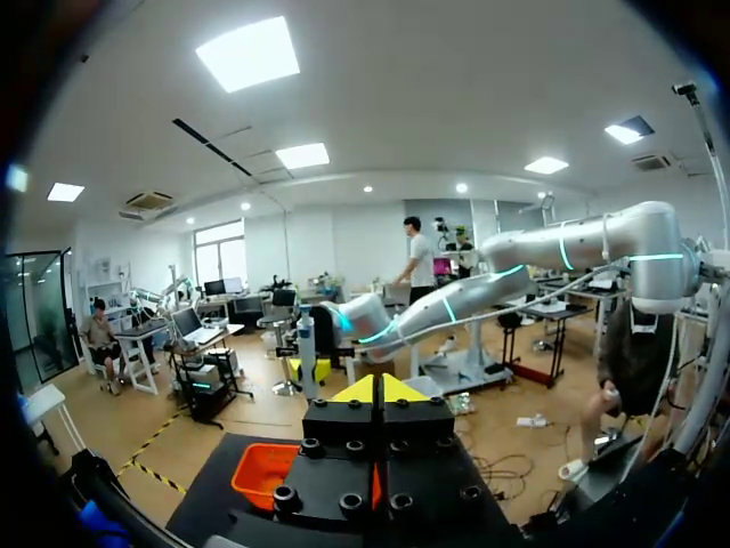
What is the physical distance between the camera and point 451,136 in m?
2.435

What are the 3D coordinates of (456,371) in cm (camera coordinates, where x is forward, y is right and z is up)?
(217.4, 78.0, -83.5)

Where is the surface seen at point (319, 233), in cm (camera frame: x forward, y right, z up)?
(488.2, -118.5, 109.5)

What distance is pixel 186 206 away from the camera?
3155 millimetres

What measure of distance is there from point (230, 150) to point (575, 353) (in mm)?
4682

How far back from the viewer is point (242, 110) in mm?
1414

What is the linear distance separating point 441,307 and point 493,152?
332.4 cm

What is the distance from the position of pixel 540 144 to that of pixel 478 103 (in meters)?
1.384

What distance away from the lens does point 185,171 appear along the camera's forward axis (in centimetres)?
207.8

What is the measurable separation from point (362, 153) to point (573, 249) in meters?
3.096

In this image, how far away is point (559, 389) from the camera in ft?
5.236

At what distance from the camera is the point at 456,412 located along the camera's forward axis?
1.642m

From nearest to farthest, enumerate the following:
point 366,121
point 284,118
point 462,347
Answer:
point 284,118, point 366,121, point 462,347

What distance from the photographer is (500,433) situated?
1319mm

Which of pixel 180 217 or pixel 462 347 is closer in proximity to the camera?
pixel 462 347

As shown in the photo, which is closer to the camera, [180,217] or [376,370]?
[376,370]

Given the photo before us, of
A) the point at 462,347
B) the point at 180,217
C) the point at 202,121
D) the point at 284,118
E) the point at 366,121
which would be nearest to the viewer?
the point at 202,121

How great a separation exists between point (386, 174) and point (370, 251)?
1.921 metres

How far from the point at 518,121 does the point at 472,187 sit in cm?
251.0

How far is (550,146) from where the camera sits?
227.4cm

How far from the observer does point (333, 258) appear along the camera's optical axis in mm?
4955

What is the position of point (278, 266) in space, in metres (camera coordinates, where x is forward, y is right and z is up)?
(4.853, -2.080, 0.413)

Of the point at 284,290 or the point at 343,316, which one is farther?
the point at 284,290
